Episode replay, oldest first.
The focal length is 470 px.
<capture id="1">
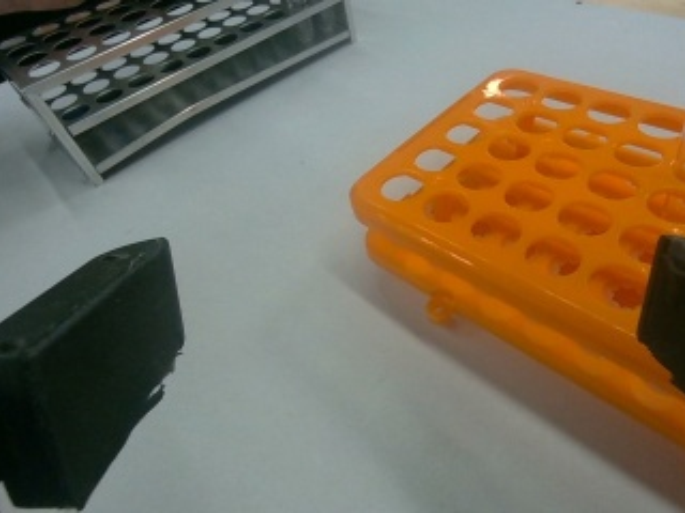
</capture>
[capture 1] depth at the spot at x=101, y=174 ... 33.7 centimetres.
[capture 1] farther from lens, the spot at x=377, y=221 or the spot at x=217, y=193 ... The spot at x=217, y=193.
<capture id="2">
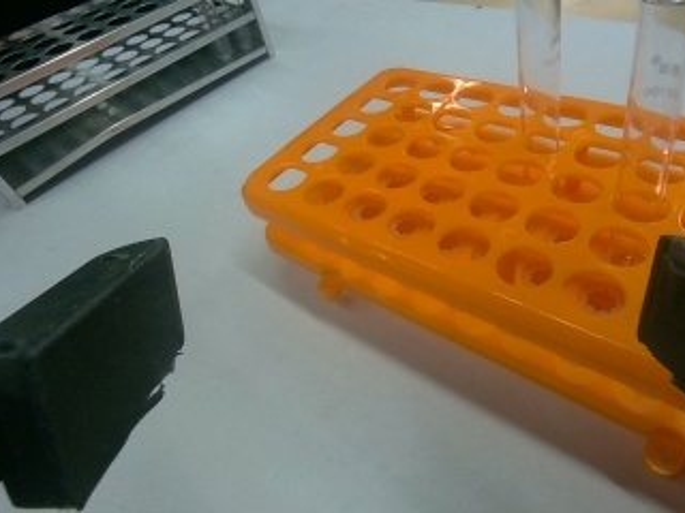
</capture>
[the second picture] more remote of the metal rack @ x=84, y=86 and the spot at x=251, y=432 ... The metal rack @ x=84, y=86.
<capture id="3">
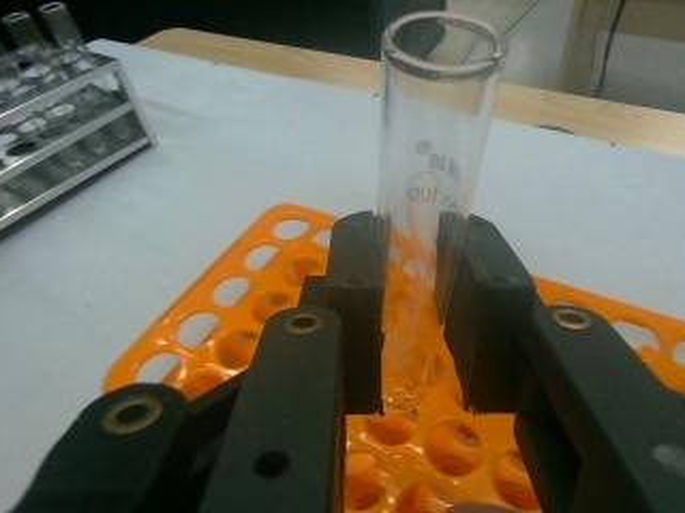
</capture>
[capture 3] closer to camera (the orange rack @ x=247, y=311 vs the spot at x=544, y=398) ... The spot at x=544, y=398.
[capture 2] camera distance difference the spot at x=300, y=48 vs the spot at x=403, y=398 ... 25.3 centimetres.
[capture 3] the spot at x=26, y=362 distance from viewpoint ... 25.8 centimetres.
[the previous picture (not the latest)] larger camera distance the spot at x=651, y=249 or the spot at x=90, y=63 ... The spot at x=90, y=63.
